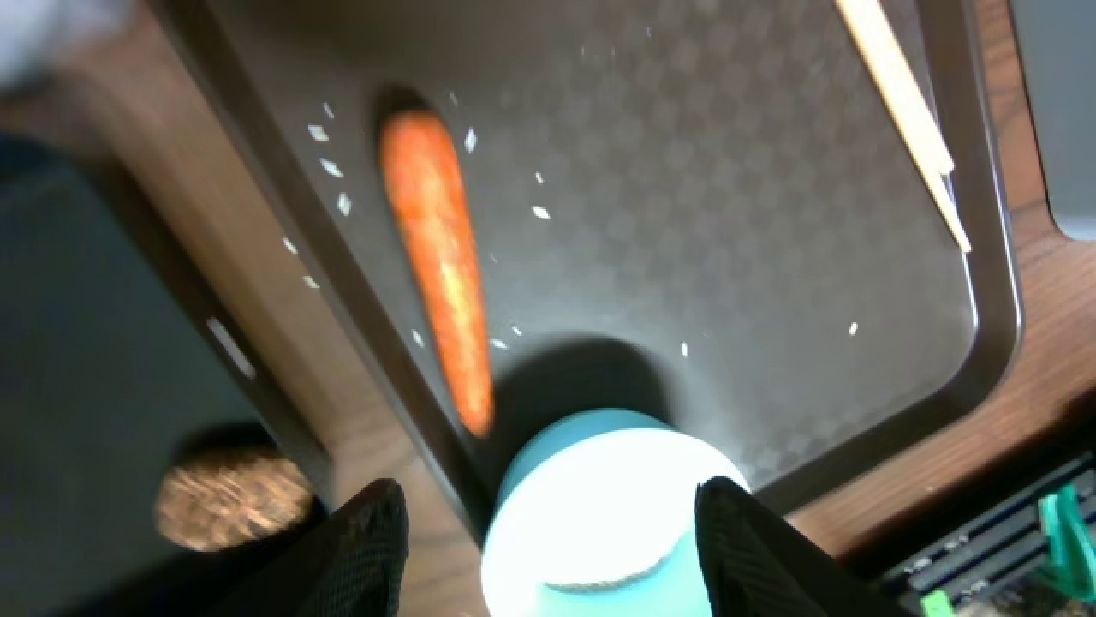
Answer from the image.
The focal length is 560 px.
The carrot at [423, 185], length end to end? Give it in centimetres.
=> 13.7 cm
1.3 cm of clearance, enough for the carrot at [423, 185]? True or false?
=> false
Now determine: the carrot at [423, 185] or the black tray at [744, 233], which is farther from the camera?
=> the black tray
